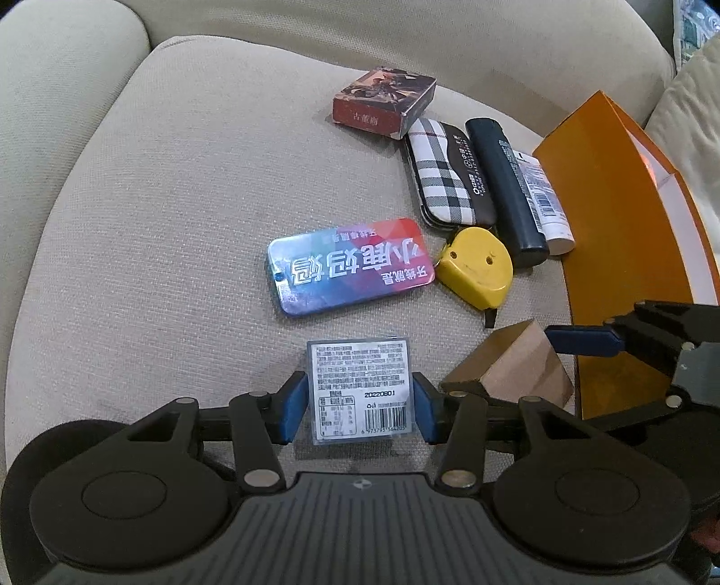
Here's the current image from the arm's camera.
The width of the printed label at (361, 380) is 38 millimeters.
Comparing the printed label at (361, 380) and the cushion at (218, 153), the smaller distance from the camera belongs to the printed label.
